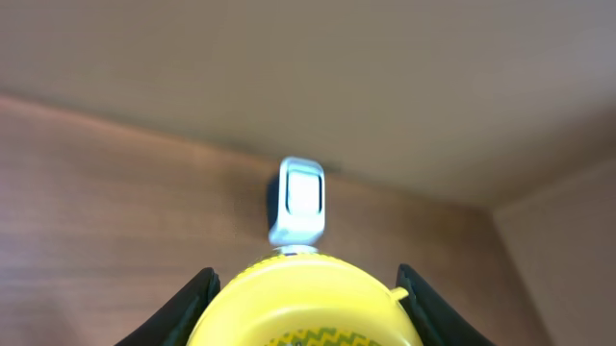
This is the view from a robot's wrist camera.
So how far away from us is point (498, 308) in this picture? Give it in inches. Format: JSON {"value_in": 29.9}
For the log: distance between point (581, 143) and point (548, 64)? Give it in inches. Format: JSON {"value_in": 14.2}
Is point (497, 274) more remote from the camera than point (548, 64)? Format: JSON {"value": true}
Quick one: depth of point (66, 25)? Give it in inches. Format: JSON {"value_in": 14.8}
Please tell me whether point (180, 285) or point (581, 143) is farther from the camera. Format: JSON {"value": "point (581, 143)"}
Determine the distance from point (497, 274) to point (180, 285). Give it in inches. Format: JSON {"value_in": 31.8}
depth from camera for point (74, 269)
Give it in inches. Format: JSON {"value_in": 14.5}
